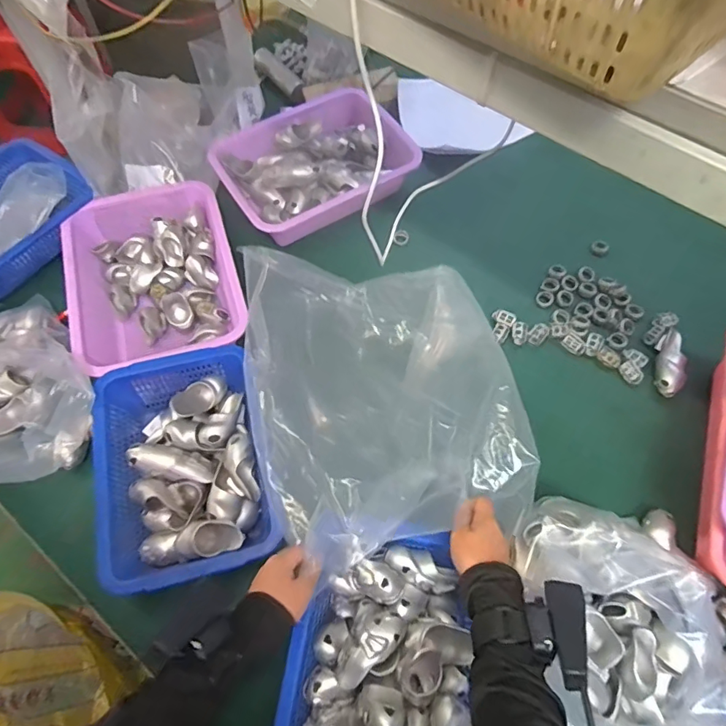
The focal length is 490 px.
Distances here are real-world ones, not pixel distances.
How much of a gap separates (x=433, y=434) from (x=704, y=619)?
0.310 meters

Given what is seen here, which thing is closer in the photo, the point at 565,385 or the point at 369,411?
the point at 369,411

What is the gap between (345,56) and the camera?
0.937m

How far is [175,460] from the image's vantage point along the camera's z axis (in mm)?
567

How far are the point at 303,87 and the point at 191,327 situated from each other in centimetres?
51.0

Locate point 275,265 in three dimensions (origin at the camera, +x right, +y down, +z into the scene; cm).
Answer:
(-12.2, -13.5, 67.3)

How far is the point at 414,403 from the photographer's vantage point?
0.635m

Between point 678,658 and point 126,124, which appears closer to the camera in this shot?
point 678,658

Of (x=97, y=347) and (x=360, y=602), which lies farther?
(x=97, y=347)

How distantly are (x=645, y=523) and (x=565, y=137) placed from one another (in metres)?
0.487

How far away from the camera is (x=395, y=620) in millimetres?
465

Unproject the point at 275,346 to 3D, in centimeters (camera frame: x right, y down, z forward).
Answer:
(-11.3, -2.2, 62.7)

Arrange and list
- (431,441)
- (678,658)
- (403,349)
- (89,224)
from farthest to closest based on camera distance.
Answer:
(89,224) > (403,349) > (431,441) > (678,658)

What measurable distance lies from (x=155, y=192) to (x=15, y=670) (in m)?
0.795

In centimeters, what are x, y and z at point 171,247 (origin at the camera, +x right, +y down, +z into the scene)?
(-29.0, -17.5, 73.8)

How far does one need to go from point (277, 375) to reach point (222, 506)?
0.539 ft

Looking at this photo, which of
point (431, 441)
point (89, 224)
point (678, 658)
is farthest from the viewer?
point (89, 224)

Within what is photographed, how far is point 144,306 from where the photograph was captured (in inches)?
29.07

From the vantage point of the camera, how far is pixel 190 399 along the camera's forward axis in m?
0.629

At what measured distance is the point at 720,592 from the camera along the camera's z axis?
55.6 centimetres

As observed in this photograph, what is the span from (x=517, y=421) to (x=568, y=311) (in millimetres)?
272

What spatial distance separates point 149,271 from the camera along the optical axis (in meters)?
0.729

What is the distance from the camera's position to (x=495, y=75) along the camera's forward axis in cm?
30.2
